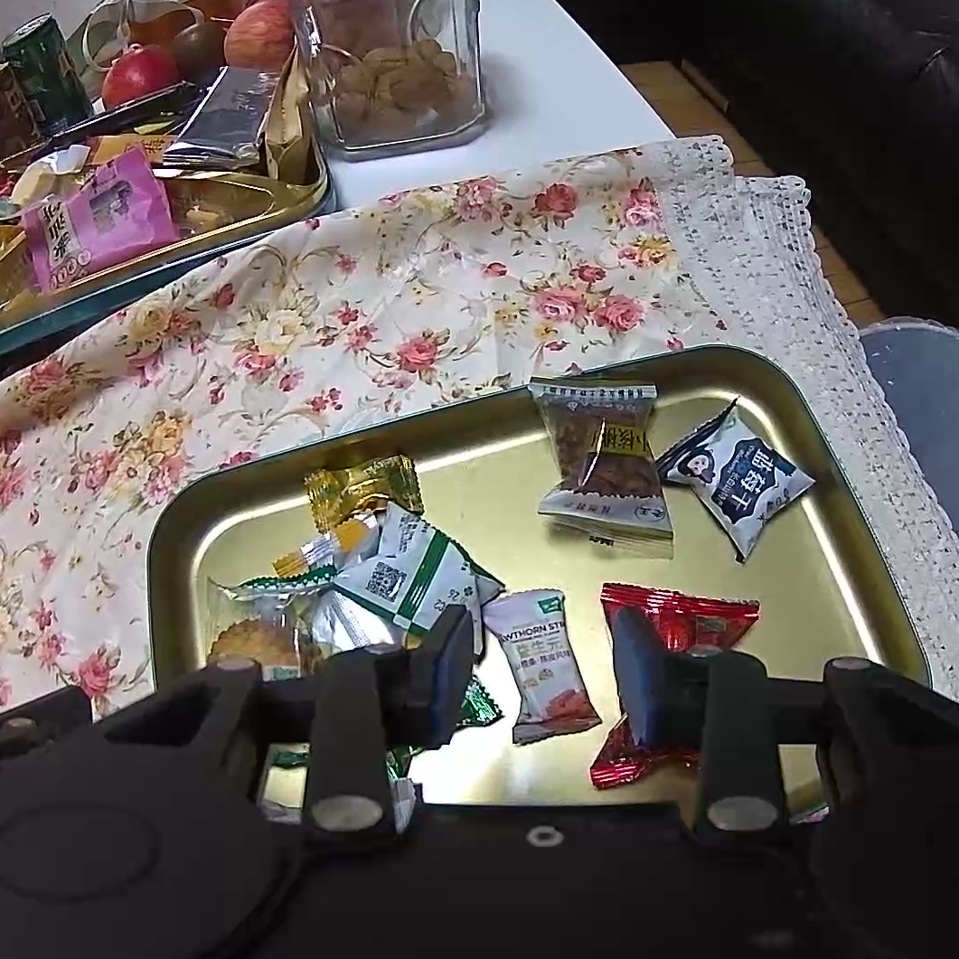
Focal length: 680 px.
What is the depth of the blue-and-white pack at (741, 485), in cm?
31.3
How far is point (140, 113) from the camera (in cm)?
36.4
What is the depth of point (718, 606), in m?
0.26
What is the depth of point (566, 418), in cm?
29.0
